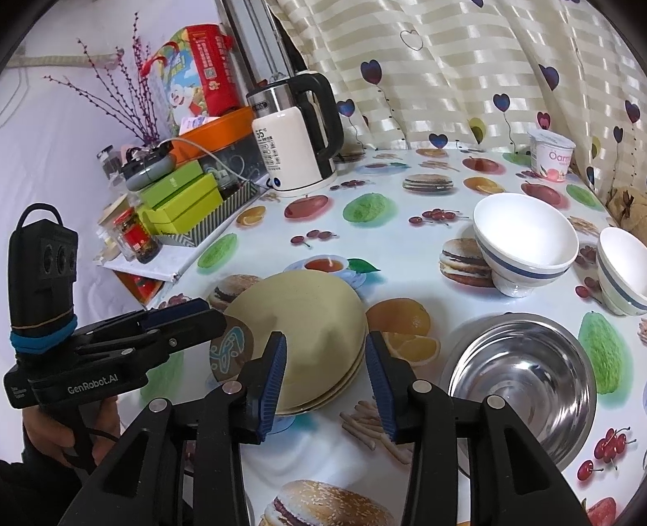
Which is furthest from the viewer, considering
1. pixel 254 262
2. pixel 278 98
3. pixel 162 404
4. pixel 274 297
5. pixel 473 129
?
pixel 473 129

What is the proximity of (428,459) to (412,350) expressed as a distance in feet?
0.541

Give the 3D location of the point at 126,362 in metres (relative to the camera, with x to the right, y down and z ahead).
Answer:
(-0.095, 0.046, 0.087)

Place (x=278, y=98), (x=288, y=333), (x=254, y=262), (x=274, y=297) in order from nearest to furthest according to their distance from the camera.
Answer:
(x=288, y=333), (x=274, y=297), (x=254, y=262), (x=278, y=98)

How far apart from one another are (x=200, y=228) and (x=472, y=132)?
0.664 meters

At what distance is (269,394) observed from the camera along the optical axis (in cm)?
7.7

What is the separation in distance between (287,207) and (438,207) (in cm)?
27.4

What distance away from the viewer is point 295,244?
0.371 meters

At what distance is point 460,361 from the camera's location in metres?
0.145

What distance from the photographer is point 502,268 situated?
6.67 inches

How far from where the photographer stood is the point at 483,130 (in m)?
0.460

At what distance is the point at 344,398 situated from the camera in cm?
18.5

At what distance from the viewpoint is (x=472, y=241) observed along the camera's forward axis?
27.6cm

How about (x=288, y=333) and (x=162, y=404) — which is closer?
(x=162, y=404)

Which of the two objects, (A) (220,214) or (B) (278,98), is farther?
(A) (220,214)

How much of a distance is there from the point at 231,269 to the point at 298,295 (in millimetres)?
168

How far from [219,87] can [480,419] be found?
76.4cm

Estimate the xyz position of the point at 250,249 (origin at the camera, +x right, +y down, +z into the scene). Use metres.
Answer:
(-0.118, -0.023, 0.399)

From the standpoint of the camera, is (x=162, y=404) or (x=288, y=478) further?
(x=288, y=478)

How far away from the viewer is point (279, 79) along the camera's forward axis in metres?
0.601

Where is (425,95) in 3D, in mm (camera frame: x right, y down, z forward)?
(227, -378, 446)

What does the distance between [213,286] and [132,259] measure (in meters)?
0.424

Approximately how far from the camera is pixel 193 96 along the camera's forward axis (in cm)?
50.0
